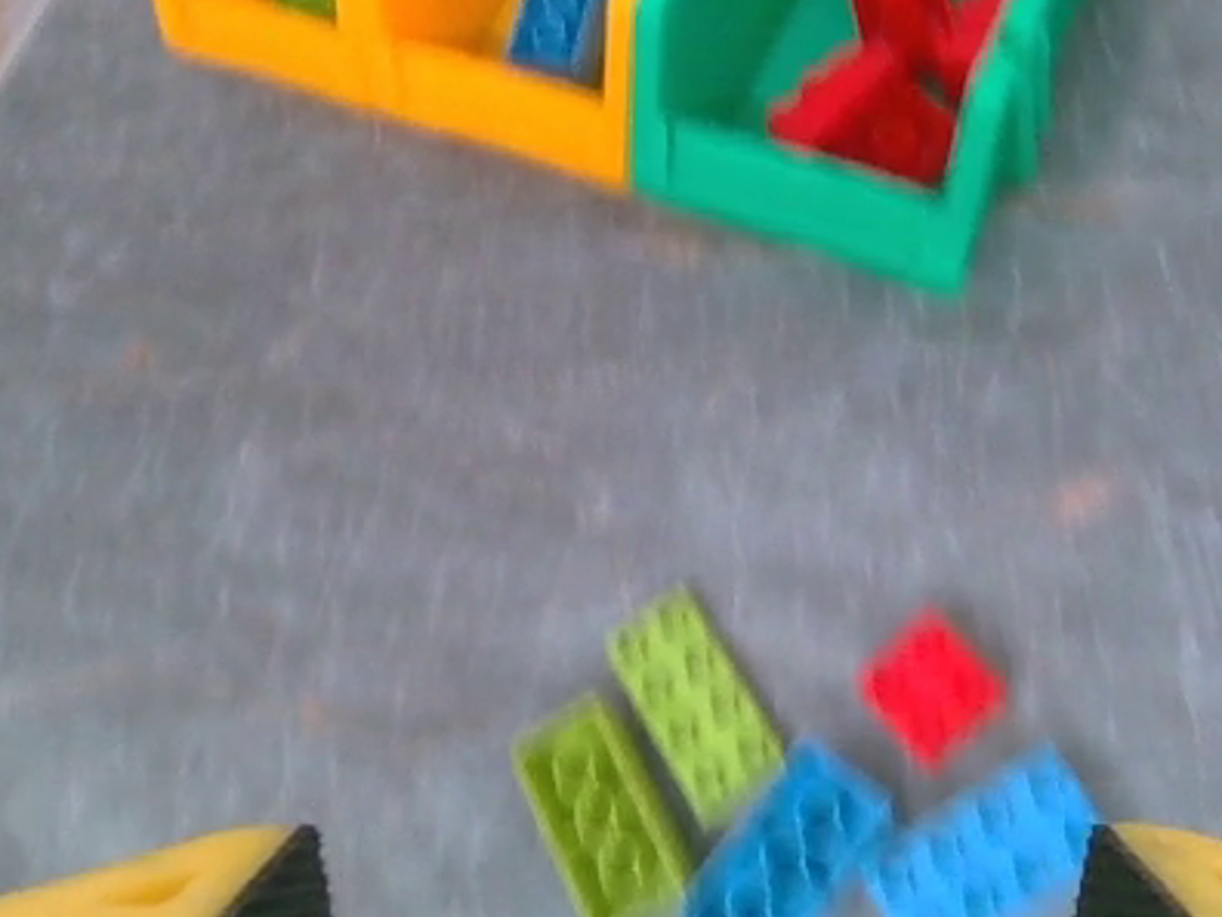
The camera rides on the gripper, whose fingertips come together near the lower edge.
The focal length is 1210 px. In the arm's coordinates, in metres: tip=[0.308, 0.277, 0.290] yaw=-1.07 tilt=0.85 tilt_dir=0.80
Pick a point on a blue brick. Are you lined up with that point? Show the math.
Blue brick: pixel (998, 853)
Spot straight below the gripper: (1011, 867)
Offset right in the picture: about -0.004 m
Offset up in the picture: about 0.003 m
Picture right, in the arm's axes = (cos(yaw), sin(yaw)) = (cos(-1.07), sin(-1.07)) = (0.480, -0.877)
Picture up, in the arm's axes = (-sin(yaw), cos(yaw)) = (0.877, 0.480)
Move = offset right * picture right + offset up * picture up = -0.004 * (0.480, -0.877) + 0.003 * (0.877, 0.480) = (0.001, 0.005) m
Target = tip + move = (0.308, 0.277) + (0.001, 0.005) = (0.309, 0.282) m
Distance to move = sqrt(0.001^2 + 0.005^2) = 0.005 m
Lined up (within 0.02 m)? 0.005 < 0.02, so yes
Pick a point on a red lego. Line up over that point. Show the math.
Red lego: pixel (927, 683)
Spot straight below the gripper: (1011, 867)
Offset right in the picture: about -0.020 m
Offset up in the picture: about 0.050 m
Picture right, in the arm's axes = (cos(yaw), sin(yaw)) = (cos(-1.07), sin(-1.07)) = (0.480, -0.877)
Picture up, in the arm's axes = (-sin(yaw), cos(yaw)) = (0.877, 0.480)
Move = offset right * picture right + offset up * picture up = -0.020 * (0.480, -0.877) + 0.050 * (0.877, 0.480) = (0.034, 0.042) m
Target = tip + move = (0.308, 0.277) + (0.034, 0.042) = (0.342, 0.319) m
Distance to move = sqrt(0.034^2 + 0.042^2) = 0.054 m
Already lined up (within 0.02 m)? 0.054 >= 0.02, so no
